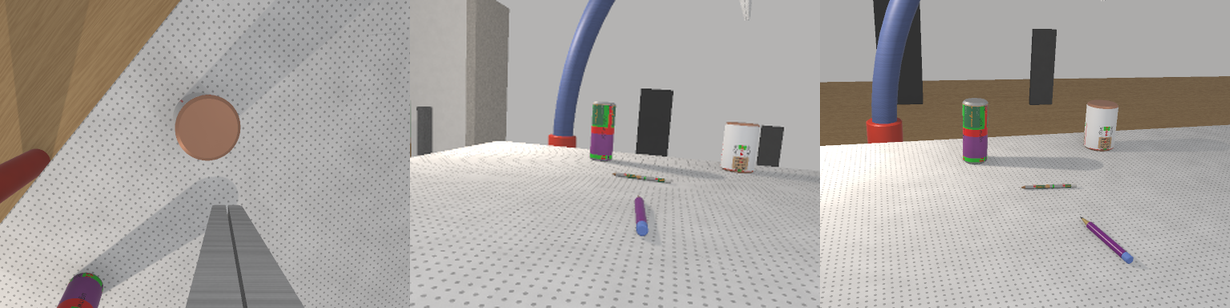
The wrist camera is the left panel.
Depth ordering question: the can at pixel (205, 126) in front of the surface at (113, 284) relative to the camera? Yes
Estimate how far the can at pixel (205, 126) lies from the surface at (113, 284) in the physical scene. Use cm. 31.7 centimeters
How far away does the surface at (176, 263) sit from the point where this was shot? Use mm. 487 millimeters
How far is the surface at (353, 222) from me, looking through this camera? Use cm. 51.2 centimeters
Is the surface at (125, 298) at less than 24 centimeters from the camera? No
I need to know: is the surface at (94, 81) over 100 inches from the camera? No
